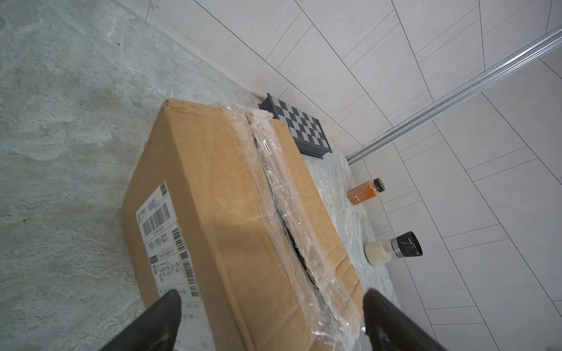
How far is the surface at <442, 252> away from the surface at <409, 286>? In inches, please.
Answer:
5.8 inches
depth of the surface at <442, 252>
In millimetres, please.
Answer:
607 millimetres
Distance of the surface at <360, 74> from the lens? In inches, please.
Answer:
21.7 inches
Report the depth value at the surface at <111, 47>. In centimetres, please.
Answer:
29.1 centimetres
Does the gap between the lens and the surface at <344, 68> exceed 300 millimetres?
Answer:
yes
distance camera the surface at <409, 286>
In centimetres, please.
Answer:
65.0 centimetres
